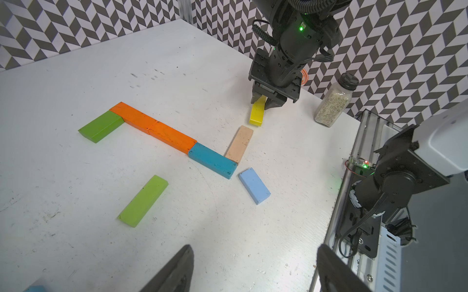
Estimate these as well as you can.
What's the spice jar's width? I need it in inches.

Roughly 2.0 inches.

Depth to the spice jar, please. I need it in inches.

Roughly 14.9 inches.

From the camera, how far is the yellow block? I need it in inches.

Roughly 15.2 inches.

